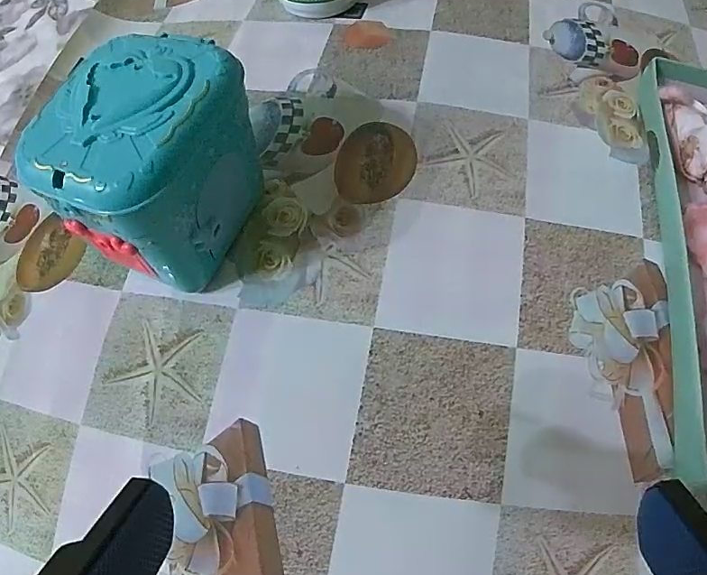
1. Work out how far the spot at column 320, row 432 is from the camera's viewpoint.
Around 21.7 centimeters.
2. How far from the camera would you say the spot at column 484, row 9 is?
Around 32.7 centimeters.
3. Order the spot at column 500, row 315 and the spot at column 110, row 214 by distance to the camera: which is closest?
The spot at column 110, row 214.
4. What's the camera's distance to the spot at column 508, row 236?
Around 25.1 centimeters.
